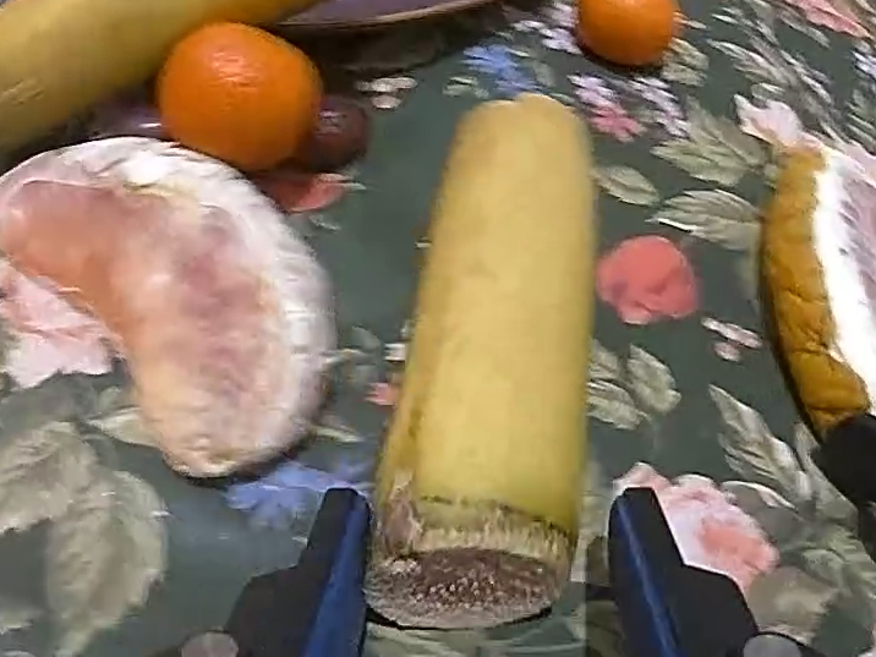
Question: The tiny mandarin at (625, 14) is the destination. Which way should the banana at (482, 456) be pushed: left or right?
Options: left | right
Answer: right

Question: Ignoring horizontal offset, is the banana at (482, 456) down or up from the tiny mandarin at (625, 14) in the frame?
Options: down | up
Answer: down

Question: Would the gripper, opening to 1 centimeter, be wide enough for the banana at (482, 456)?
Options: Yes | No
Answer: No

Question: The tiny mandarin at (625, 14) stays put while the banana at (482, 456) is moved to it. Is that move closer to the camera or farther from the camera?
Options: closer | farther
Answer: farther

